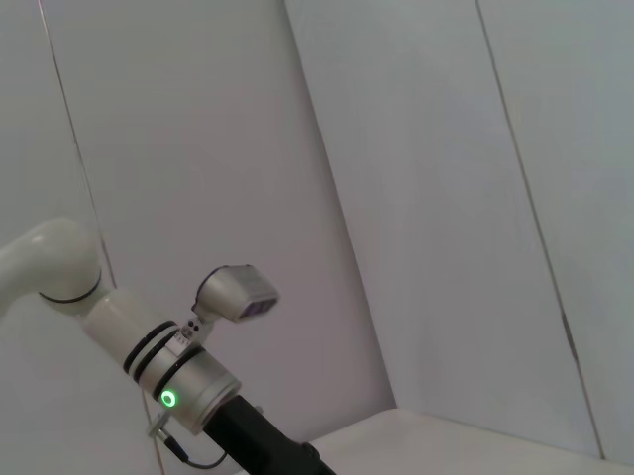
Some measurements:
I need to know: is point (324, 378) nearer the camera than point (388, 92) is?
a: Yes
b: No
b

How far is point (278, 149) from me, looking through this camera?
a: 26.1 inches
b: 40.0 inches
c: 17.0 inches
b

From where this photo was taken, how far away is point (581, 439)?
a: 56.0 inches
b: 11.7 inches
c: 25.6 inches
c

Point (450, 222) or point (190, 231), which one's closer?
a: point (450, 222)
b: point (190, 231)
a

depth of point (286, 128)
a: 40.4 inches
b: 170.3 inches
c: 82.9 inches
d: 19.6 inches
a

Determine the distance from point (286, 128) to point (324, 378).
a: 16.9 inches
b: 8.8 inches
a

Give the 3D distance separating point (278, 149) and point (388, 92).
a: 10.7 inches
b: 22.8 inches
a

